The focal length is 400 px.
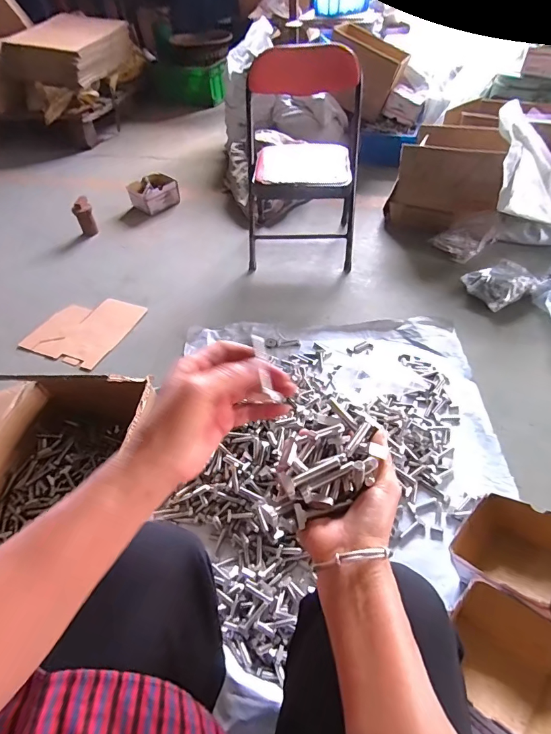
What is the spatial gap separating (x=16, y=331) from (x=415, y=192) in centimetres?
135.4

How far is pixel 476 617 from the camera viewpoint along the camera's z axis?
597mm

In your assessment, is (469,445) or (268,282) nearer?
(469,445)

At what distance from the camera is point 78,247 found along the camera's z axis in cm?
147.5

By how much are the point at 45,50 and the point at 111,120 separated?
43.3 cm

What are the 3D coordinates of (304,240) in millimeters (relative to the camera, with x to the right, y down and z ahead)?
(104, -449, 1417)

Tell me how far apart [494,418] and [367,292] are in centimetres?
50.0

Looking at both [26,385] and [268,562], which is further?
[26,385]

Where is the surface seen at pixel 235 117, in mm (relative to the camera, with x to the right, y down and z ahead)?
(-182, -1136, 1820)

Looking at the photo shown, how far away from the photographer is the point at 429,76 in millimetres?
1721

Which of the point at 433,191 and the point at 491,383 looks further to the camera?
the point at 433,191

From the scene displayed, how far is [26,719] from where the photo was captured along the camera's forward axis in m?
0.25

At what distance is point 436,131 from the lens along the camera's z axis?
139.7 cm

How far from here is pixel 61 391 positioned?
0.98 m

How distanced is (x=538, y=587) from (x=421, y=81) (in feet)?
6.37

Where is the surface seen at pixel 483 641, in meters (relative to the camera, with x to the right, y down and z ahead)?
(0.300, 0.395, 0.574)

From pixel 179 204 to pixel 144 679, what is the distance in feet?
5.65

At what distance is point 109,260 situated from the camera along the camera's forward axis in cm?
146.0

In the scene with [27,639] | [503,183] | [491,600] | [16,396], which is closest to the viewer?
[27,639]

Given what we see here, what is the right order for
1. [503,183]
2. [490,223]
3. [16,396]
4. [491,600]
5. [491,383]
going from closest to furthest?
[491,600] → [16,396] → [491,383] → [503,183] → [490,223]

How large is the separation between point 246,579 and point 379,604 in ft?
1.35

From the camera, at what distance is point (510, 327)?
1052 mm

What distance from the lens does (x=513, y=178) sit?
3.729 feet
